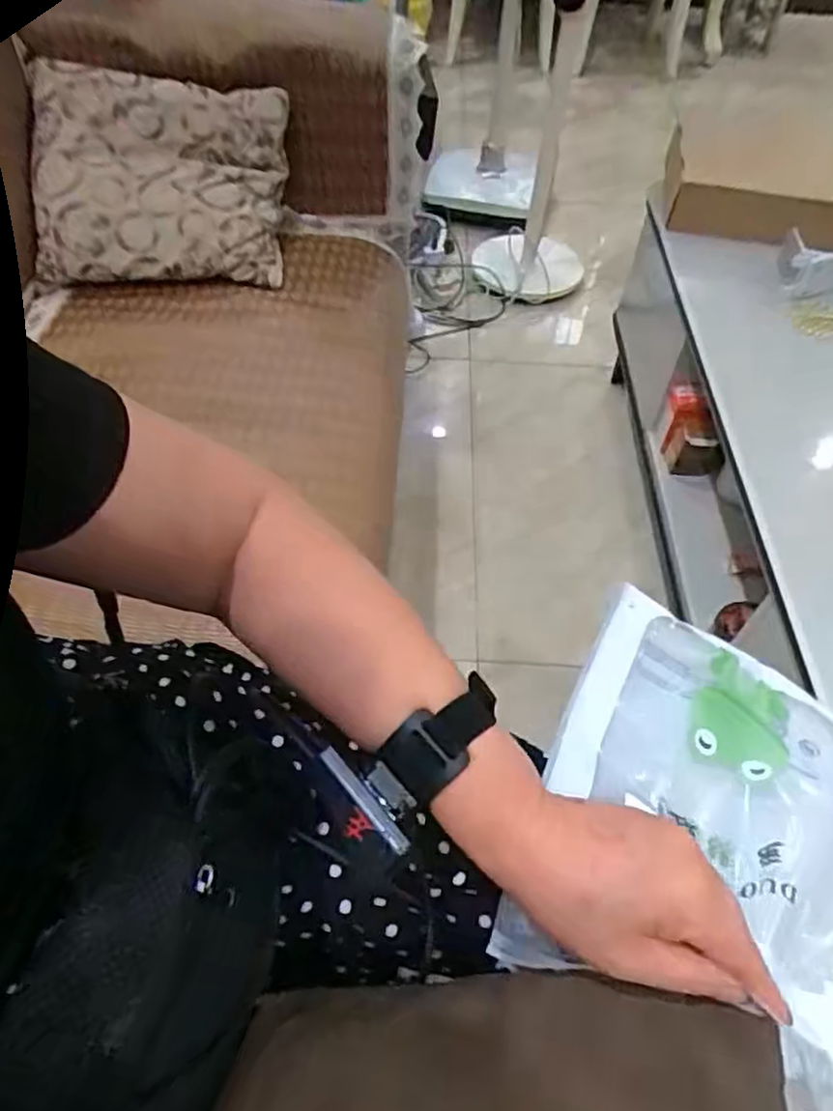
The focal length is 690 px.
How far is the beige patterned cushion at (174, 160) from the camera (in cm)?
104.3
